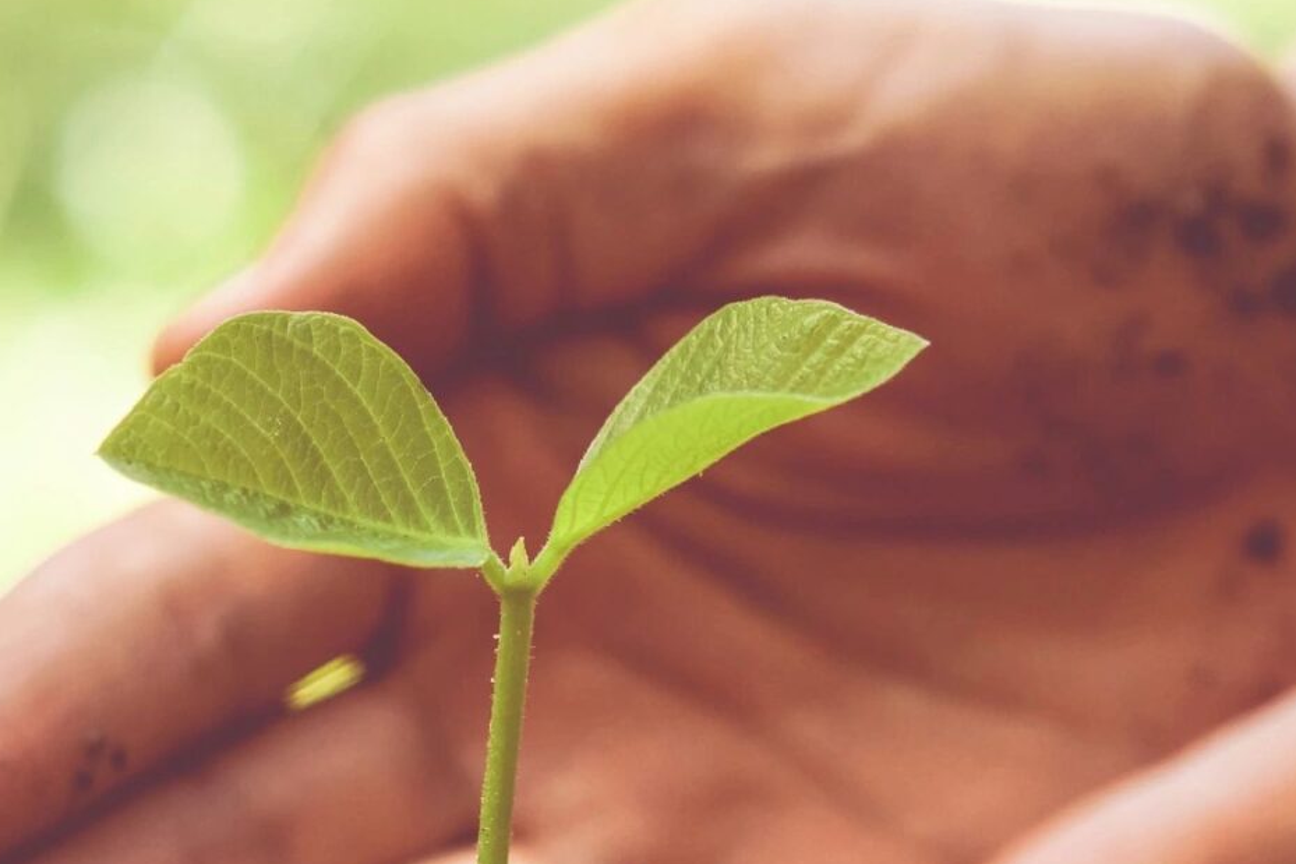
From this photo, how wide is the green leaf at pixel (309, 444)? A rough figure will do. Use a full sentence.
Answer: Measured across, the green leaf at pixel (309, 444) comes to 21 millimeters.
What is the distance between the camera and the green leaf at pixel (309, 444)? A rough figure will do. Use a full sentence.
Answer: The depth of the green leaf at pixel (309, 444) is 260 millimeters.
